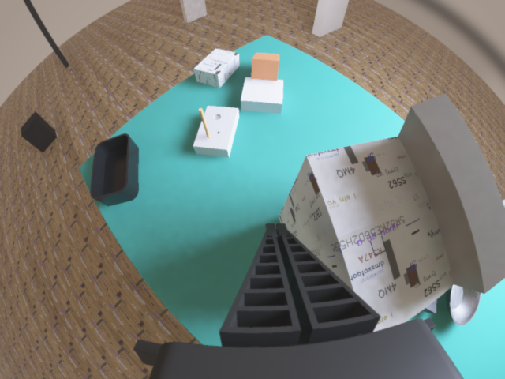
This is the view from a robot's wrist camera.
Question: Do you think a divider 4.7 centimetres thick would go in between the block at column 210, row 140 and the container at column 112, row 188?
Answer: yes

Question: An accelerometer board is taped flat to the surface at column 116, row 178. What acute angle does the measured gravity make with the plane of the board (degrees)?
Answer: about 90°

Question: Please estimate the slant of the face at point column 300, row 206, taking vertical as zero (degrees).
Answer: about 0°

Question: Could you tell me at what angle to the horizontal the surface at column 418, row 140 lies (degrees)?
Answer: about 68°

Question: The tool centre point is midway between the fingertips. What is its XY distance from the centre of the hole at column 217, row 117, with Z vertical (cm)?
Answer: about 21.2 centimetres

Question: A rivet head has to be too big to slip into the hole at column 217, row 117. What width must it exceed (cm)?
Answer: about 1.2 centimetres

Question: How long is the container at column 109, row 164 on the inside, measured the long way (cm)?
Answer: about 10.0 centimetres

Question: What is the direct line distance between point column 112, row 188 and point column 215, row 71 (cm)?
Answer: about 27.4 centimetres

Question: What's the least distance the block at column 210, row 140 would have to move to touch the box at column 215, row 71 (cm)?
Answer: about 6.9 centimetres

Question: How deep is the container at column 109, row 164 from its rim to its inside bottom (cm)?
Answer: about 3.2 centimetres

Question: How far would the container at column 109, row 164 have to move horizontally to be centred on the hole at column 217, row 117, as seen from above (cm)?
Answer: about 18.9 centimetres

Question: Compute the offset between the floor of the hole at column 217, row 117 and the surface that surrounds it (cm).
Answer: about 0.4 centimetres

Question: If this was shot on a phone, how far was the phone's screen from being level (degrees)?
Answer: about 21°

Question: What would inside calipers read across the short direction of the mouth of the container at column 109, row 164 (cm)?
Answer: about 6.7 centimetres

